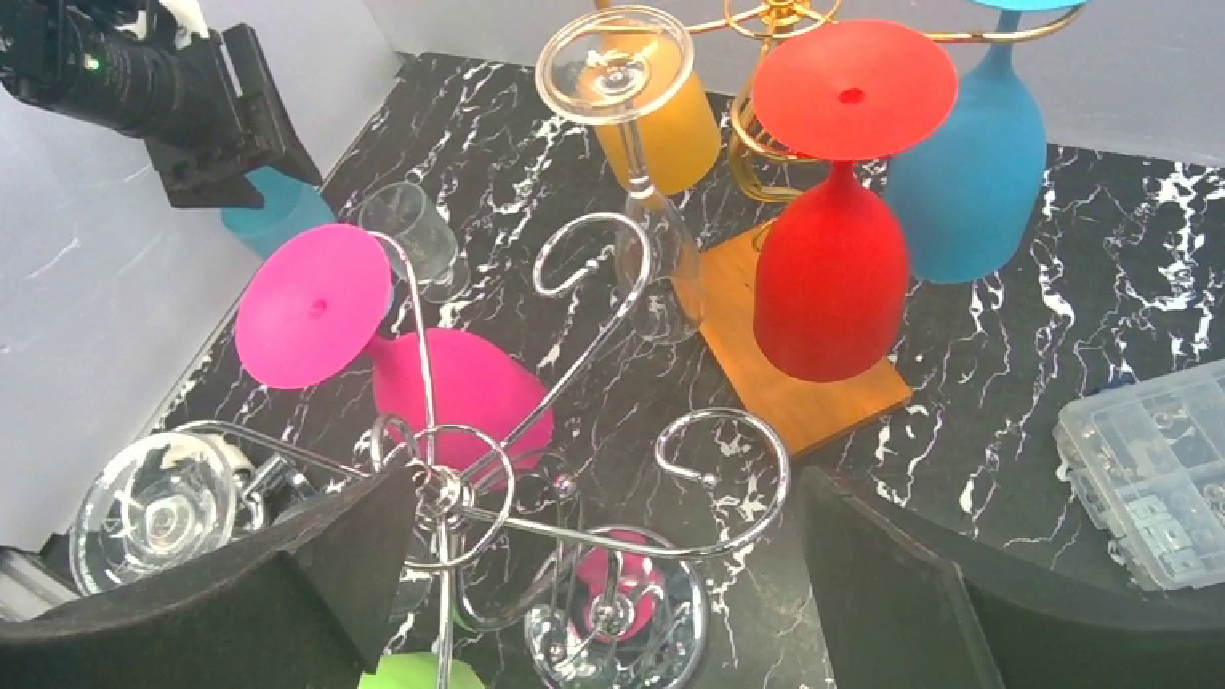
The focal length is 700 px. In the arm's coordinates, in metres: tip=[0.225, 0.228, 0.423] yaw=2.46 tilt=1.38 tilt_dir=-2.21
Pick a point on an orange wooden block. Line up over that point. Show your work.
Orange wooden block: pixel (812, 412)
Where the gripper would land: (740, 680)
Error right in the image ≈ 0.078 m
Error up in the image ≈ 0.194 m
Image right, in the arm's axes = (cos(yaw), sin(yaw)) = (cos(2.46), sin(2.46)) = (-0.777, 0.630)
Image up, in the arm's axes = (-sin(yaw), cos(yaw)) = (-0.630, -0.777)
Move = error right · image right + error up · image up = 0.078 · (-0.777, 0.630) + 0.194 · (-0.630, -0.777) = (-0.183, -0.102) m
New position = tip + move = (0.225, 0.228) + (-0.183, -0.102) = (0.042, 0.126) m
Length of the move = √((-0.183)² + (-0.102)²) = 0.210 m
Lined up already (within 0.02 m)? 0.210 ≥ 0.02, so no
